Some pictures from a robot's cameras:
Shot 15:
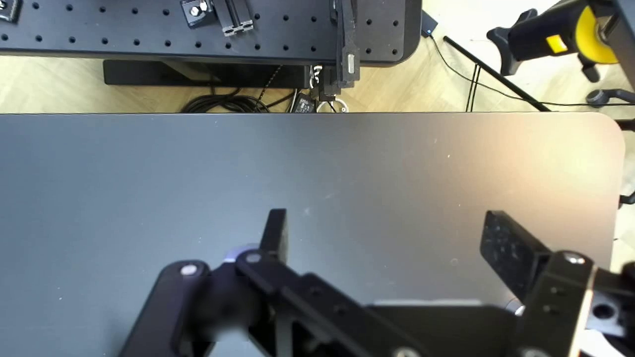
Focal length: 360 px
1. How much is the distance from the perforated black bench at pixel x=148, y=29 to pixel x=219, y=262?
About 278 mm.
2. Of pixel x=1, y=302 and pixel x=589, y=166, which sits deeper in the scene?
Pixel x=589, y=166.
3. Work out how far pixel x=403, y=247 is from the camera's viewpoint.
About 482 mm.
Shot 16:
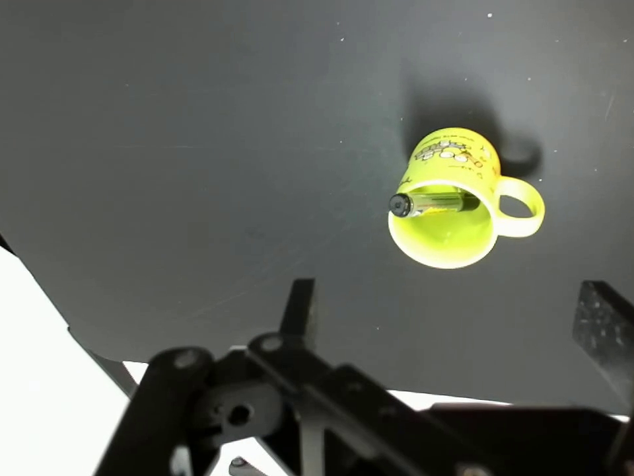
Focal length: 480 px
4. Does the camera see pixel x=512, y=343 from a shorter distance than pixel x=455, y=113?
No.
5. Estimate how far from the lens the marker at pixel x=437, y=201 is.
About 422 mm.
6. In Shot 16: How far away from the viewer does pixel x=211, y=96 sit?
About 491 mm.
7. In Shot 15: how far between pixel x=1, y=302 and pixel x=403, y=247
About 485 mm.
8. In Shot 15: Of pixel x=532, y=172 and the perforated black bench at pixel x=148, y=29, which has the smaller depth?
The perforated black bench at pixel x=148, y=29.
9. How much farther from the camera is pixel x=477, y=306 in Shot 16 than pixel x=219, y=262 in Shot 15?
103 mm.
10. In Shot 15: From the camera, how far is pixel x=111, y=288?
About 436 mm.
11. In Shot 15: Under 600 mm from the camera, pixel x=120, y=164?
Yes.
